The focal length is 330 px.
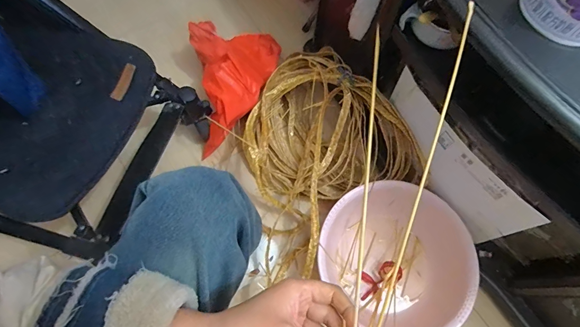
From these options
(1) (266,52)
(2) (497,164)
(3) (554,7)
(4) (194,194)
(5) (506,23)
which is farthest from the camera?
(1) (266,52)

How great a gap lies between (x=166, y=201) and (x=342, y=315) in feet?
0.712

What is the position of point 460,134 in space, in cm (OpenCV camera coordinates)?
(33.1, -5.7, 62.9)

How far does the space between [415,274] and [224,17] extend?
1.128 meters

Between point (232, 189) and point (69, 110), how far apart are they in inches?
15.60

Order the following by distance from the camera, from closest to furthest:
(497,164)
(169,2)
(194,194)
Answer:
(194,194), (497,164), (169,2)

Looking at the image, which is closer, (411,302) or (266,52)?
(411,302)

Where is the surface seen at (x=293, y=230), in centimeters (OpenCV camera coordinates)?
(1.0, 17.8, 86.8)

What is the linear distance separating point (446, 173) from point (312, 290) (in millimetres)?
580

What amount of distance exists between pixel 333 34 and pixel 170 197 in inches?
28.65

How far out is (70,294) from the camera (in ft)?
1.051

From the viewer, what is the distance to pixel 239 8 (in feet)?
4.192

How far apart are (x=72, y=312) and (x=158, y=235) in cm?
9.9

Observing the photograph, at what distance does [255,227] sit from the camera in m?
0.663

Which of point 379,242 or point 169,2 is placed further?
point 169,2

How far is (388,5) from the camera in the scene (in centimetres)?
66.6

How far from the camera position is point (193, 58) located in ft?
3.395

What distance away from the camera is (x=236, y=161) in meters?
0.951

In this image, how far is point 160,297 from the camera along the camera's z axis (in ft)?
1.006

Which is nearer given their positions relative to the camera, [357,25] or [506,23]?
[506,23]

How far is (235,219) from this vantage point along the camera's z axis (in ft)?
1.252

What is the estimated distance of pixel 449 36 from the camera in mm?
606

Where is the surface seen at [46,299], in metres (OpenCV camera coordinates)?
(-0.230, 0.128, 0.312)
